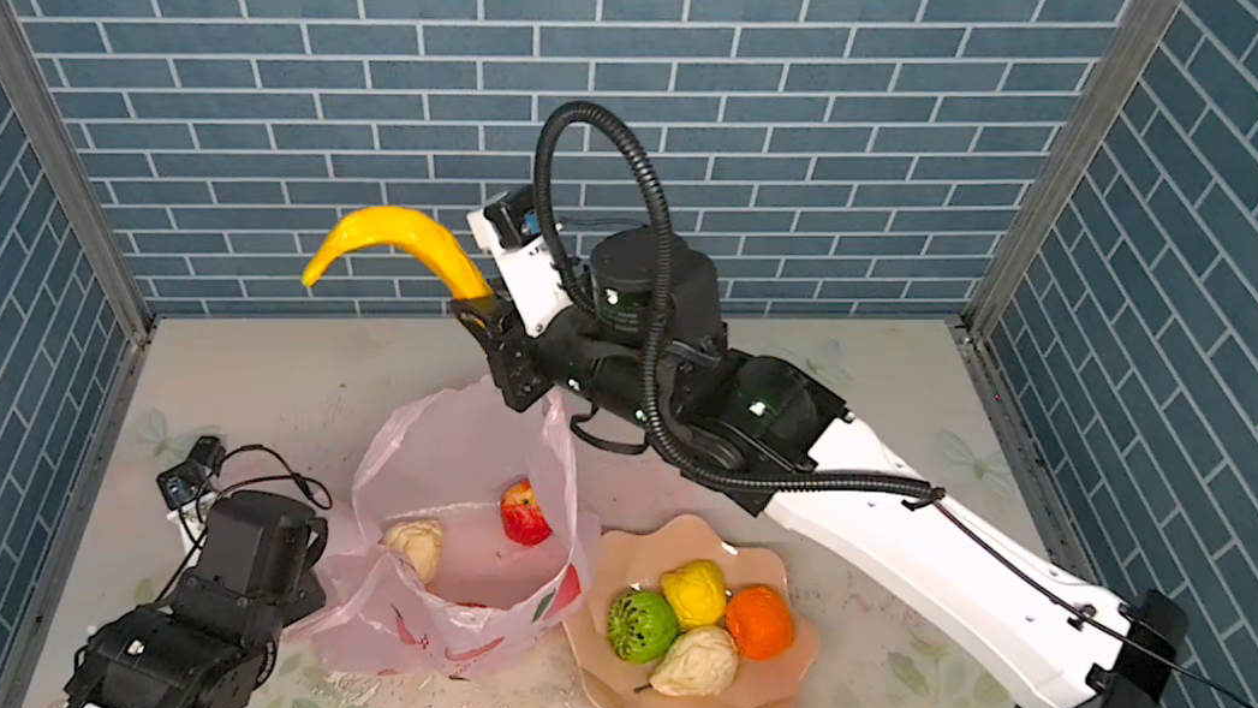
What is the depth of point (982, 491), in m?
1.068
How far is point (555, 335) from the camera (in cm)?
58.6
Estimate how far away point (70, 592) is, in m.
0.972
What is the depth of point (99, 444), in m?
1.160
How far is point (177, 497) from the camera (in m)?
0.637
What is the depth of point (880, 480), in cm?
48.7
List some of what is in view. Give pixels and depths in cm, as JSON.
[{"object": "green fake fruit", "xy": [643, 628], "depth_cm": 86.9}]
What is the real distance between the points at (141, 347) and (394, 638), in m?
0.650
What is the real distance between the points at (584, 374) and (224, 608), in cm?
27.1
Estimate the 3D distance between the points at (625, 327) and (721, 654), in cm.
47.3
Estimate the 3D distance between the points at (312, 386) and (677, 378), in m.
0.764
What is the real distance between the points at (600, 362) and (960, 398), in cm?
80.8
